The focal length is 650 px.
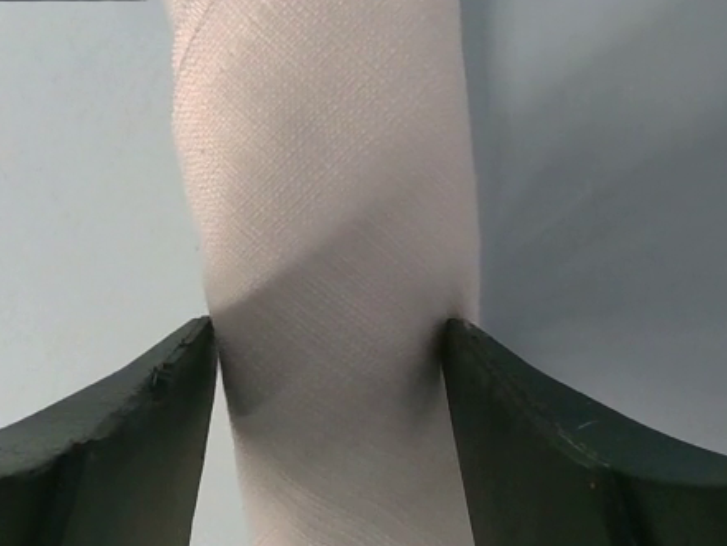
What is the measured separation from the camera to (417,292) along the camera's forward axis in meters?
0.132

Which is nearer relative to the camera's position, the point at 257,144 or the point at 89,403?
the point at 89,403

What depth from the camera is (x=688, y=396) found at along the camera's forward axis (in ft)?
0.434

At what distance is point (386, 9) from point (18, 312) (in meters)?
0.179

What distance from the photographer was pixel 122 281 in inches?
7.74

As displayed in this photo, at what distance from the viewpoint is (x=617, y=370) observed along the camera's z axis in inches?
5.40

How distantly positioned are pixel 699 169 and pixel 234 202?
8.8 centimetres

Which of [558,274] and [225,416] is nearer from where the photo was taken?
[558,274]

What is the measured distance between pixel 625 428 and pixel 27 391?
0.221 meters

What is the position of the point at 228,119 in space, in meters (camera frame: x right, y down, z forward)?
(-0.026, -0.029, 0.121)

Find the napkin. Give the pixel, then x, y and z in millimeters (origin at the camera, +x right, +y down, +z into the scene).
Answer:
(328, 104), at (-6, -31, 118)

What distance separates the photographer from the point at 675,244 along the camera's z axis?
12.6 cm

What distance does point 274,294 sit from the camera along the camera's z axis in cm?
12.9

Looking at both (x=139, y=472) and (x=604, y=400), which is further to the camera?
(x=604, y=400)

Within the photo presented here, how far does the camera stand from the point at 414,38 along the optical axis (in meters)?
0.118

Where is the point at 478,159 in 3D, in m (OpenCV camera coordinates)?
(0.024, -0.024, 0.138)

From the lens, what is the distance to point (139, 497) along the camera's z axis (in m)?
0.092

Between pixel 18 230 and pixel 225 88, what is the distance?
0.132 metres
